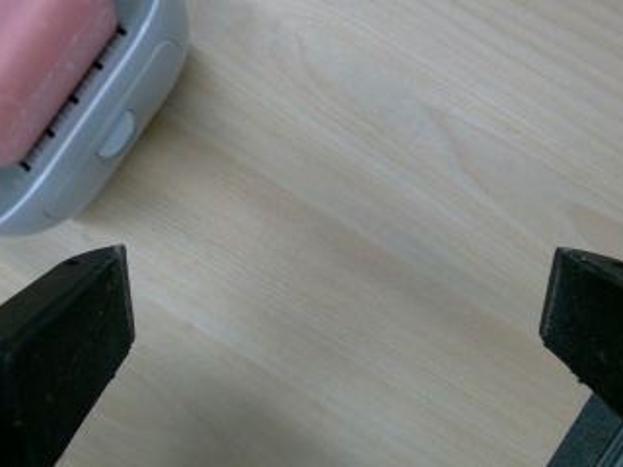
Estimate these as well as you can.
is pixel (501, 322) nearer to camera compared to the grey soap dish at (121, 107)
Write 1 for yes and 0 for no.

0

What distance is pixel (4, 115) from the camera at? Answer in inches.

In this image, the depth of pixel (4, 115) is roughly 5.7 in.

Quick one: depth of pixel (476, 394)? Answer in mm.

Measured from the camera, pixel (476, 394) is 210 mm away.

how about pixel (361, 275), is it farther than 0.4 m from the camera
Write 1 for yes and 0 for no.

0

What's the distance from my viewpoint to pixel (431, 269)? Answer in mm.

Pixel (431, 269) sits 208 mm from the camera.

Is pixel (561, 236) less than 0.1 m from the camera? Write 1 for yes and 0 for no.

0

